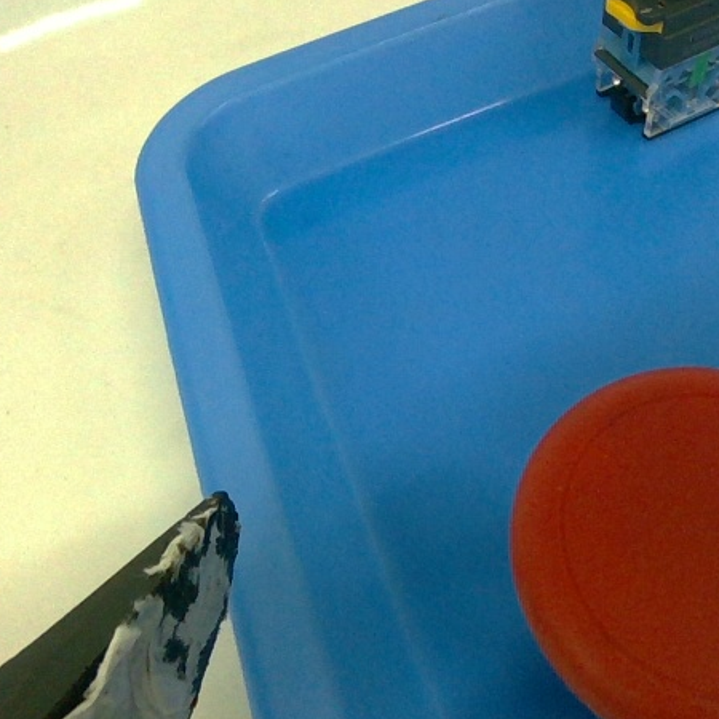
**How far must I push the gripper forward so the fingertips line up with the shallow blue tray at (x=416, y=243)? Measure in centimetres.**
10.0 centimetres.

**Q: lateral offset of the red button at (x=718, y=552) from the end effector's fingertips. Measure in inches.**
Right: 0.7 inches.

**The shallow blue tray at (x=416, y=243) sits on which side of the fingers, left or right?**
Left.

